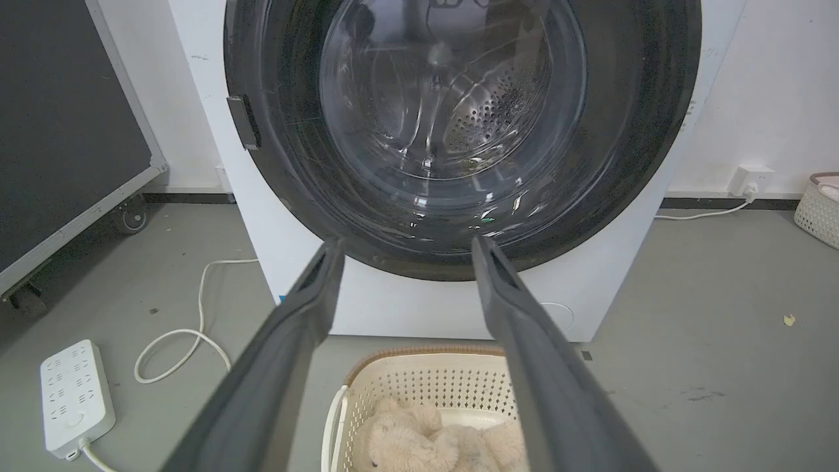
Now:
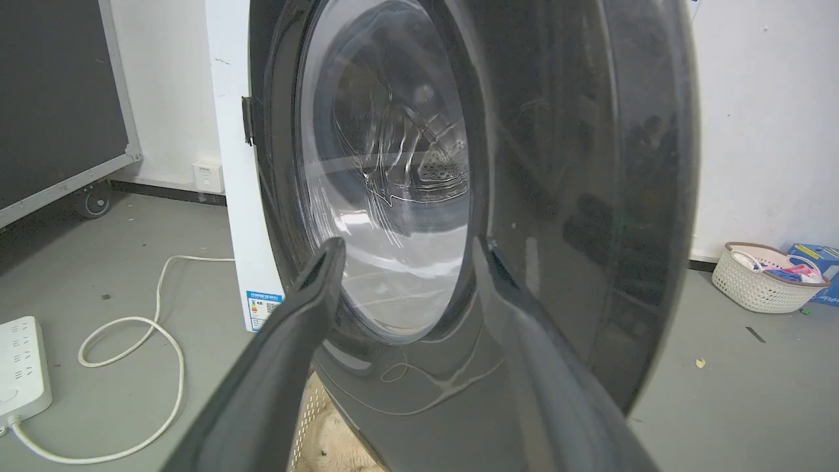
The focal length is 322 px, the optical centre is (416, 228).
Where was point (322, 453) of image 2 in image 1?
[373, 465]
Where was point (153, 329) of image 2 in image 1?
[200, 339]
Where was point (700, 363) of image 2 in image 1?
[789, 320]
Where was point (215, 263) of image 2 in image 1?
[251, 264]
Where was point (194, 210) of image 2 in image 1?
[225, 211]
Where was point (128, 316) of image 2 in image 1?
[176, 329]
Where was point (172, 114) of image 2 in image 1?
[185, 119]
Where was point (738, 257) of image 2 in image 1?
[827, 191]
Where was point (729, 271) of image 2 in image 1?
[817, 207]
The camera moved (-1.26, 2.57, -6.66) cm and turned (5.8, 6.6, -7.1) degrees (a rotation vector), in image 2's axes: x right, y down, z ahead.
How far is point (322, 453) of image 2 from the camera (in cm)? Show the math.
Same point in image 1: (373, 465)
Lens distortion: small
With the camera's turn undone = (373, 465) rotated by (-5.8, -6.6, 7.1) degrees = (294, 517)
Disparity in y = 517 - 453 = 64 px
Pixels from centre = 517 - 228 = 289 px
Depth = (focal length * move down - pixels from centre * move ahead) / disparity = (322 * 2.57 - 289 * (-6.66)) / 64 = (827.54 - (-1924.74)) / 64 = 2752.28 / 64 = 43.0 cm
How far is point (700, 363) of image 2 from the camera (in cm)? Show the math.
Same point in image 1: (789, 320)
Lens distortion: too large to triangulate
Estimated depth ~ 80.4 cm
